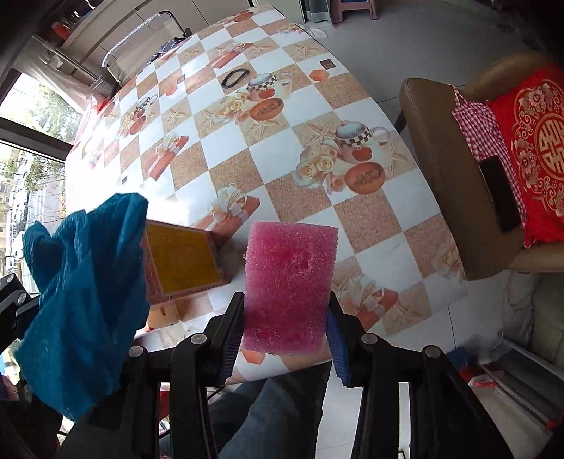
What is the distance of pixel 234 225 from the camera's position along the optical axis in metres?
0.277

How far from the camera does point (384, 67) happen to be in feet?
2.545

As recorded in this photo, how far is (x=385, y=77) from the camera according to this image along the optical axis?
773mm

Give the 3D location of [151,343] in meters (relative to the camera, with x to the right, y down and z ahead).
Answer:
(-0.230, 0.176, 0.293)

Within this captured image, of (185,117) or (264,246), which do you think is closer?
(264,246)

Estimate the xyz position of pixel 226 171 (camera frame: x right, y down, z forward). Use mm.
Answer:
(-81, -96, 283)

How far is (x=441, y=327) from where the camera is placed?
681 millimetres

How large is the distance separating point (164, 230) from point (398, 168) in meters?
0.277

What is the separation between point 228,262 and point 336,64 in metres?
0.350

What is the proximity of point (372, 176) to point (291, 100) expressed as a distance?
16.3cm

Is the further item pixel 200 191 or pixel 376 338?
pixel 200 191

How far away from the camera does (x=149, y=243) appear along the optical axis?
0.157 m

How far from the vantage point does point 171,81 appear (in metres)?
0.330

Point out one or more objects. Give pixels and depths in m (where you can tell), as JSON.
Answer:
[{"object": "black hair tie", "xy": [234, 77]}, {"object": "pink sponge", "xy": [289, 282], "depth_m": 0.102}, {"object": "open box", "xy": [182, 261], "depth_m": 0.197}, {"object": "table", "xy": [246, 141], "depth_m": 0.281}, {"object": "red cushion", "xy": [535, 156]}]

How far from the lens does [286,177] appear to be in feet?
0.876

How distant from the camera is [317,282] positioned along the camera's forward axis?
10.2 cm

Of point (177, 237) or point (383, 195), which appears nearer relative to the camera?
point (177, 237)

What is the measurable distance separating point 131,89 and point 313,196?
0.554m
